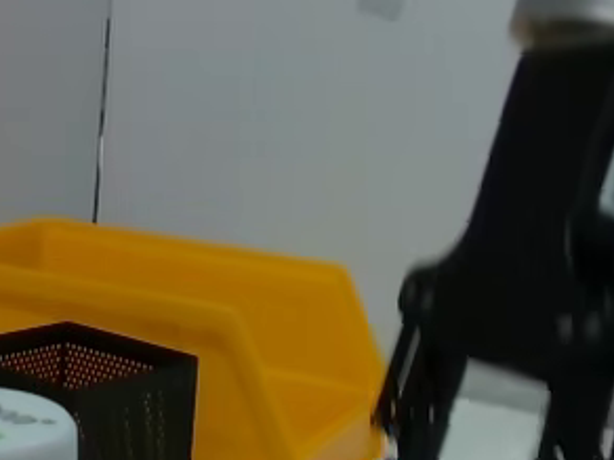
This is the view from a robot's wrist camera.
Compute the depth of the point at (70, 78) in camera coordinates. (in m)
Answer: 0.890 m
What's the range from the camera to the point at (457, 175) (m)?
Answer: 0.889 m
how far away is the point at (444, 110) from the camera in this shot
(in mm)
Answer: 885 mm
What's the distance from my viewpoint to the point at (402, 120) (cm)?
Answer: 89.4 cm
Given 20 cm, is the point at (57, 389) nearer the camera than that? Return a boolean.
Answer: false
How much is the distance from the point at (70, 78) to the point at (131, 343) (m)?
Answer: 0.425 m
